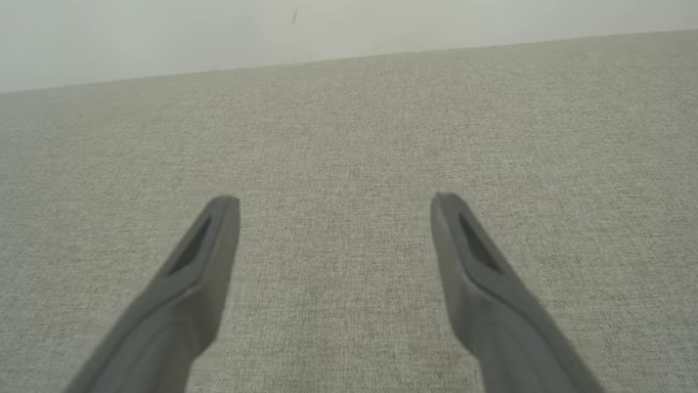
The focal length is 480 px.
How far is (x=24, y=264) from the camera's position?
0.778 feet

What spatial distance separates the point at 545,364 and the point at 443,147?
21.5 cm

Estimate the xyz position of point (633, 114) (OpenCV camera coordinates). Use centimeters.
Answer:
(17.1, -4.9, 28.5)

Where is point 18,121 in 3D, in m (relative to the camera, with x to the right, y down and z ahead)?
(-0.264, -0.060, 0.381)

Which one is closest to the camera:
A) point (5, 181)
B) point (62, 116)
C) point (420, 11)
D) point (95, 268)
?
point (95, 268)

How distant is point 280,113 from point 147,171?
96mm

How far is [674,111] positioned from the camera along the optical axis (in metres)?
0.283

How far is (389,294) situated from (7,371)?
15.9 cm

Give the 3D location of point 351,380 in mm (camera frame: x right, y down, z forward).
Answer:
(1, 66, 172)

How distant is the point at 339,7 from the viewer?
562 mm

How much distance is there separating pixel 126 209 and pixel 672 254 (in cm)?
26.4

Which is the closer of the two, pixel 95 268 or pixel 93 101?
pixel 95 268

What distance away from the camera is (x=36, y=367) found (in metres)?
0.192

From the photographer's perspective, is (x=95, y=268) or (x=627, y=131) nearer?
(x=95, y=268)

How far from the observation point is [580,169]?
0.246 meters

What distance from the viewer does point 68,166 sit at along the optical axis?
0.305 m

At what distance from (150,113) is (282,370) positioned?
254 millimetres

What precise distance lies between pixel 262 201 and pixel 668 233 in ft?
0.626

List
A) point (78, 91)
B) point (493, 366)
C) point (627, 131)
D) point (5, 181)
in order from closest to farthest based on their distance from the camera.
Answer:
point (493, 366), point (627, 131), point (5, 181), point (78, 91)

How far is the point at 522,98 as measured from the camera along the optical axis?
0.315 m

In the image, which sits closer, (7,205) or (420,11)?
(7,205)

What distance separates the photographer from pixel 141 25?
589mm

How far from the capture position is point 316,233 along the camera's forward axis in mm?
230
